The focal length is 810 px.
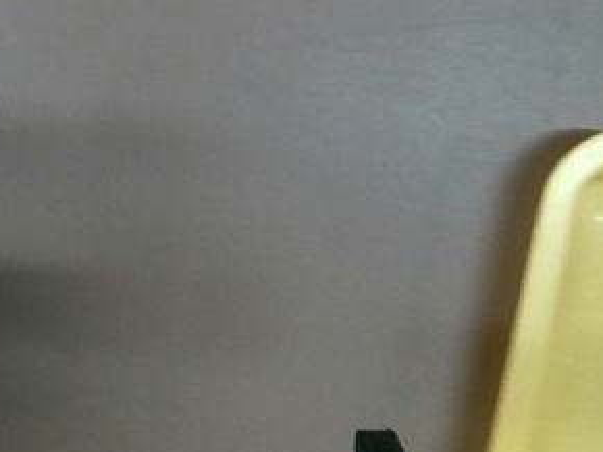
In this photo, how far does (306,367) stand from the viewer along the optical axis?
38.9cm

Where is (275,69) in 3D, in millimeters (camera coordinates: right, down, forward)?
(-12, -72, 370)

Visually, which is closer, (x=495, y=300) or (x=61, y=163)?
(x=61, y=163)

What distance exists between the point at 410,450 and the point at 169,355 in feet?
0.396

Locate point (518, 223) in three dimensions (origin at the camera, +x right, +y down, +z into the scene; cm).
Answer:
(9.7, -0.2, 38.7)

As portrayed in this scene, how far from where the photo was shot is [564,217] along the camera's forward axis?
0.363 metres

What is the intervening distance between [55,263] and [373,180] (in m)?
0.154

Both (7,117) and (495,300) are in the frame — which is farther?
(495,300)

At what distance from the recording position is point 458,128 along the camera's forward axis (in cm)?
37.9

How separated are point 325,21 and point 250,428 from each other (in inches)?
7.59

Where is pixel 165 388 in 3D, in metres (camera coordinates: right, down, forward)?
(-0.065, 0.077, 0.385)

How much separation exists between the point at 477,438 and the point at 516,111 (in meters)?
0.152

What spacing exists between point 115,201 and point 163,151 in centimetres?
3.3

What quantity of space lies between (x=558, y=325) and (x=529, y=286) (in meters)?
0.040

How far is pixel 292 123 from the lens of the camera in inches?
14.71

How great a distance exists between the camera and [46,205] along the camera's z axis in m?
0.369

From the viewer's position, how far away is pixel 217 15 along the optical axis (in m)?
0.364

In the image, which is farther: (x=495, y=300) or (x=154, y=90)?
(x=495, y=300)

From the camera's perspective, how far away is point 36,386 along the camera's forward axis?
0.380 meters

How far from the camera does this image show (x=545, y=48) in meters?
0.378

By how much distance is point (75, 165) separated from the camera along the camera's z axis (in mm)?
368
